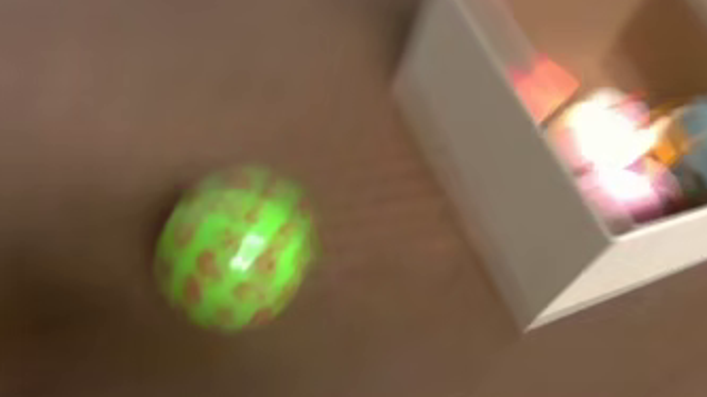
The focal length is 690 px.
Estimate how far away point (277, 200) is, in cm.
31.7
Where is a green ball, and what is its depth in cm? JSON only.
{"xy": [236, 243], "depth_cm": 29.2}
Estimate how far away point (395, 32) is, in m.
0.484
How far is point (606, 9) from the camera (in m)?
0.483
